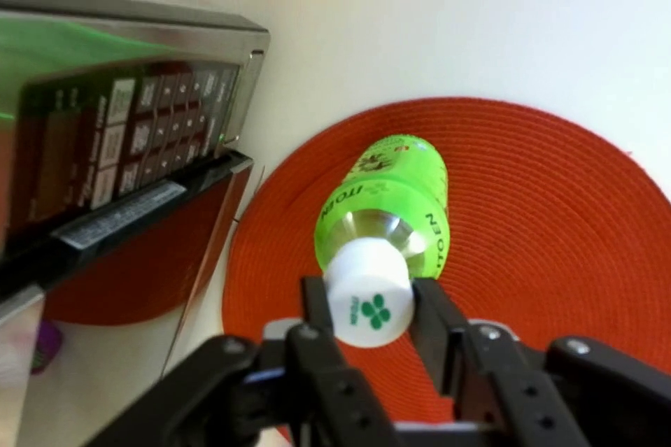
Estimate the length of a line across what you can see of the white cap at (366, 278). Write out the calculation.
True size: about 3.6 cm
Edges: (358, 238), (380, 345)
Size in pixels = sqrt((380 - 358)^2 + (345 - 238)^2) = 109 px
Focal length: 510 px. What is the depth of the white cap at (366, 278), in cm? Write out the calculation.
Distance from the camera = focal length * true size / size in pixels = 510 * 3.6 / 109 = 16.8 cm
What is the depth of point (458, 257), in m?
0.39
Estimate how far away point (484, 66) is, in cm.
34.6
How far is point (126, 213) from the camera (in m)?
0.26
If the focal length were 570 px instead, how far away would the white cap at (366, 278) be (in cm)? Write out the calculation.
Distance from the camera = focal length * true size / size in pixels = 570 * 3.6 / 109 = 18.8 cm
